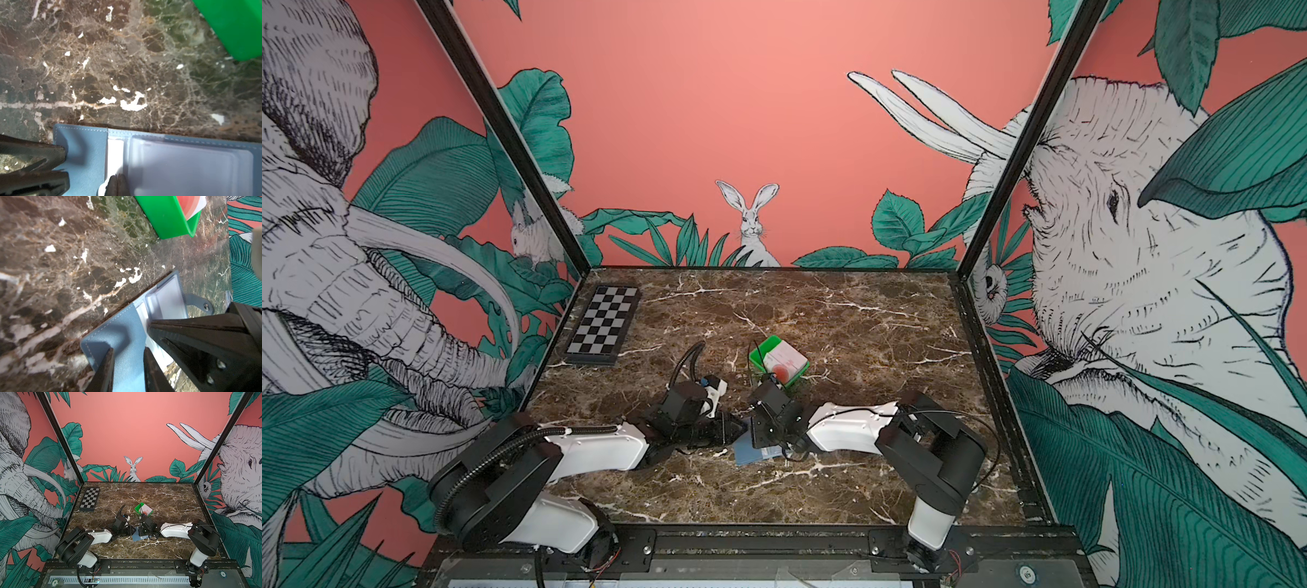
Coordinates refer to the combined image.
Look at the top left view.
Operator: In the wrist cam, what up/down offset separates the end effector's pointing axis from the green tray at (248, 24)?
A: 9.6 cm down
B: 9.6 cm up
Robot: B: 9.6 cm up
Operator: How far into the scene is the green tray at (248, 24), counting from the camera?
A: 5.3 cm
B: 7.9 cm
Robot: A: 5.3 cm
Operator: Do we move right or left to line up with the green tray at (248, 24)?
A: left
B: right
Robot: B: right
